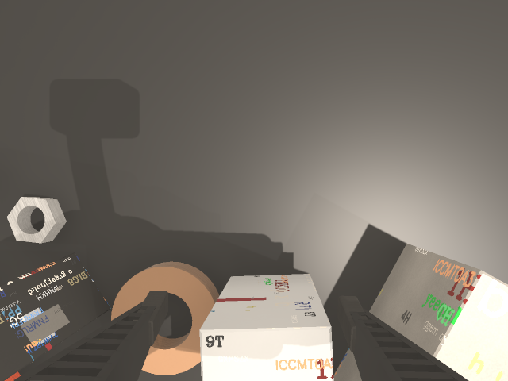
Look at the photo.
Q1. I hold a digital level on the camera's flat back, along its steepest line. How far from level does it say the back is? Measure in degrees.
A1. 3

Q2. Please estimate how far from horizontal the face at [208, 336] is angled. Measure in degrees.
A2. 1

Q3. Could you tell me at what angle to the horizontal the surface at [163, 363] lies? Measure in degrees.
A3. 0

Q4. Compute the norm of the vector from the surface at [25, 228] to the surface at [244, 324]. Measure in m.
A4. 0.168

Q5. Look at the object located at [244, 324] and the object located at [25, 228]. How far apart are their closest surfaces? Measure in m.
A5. 0.106

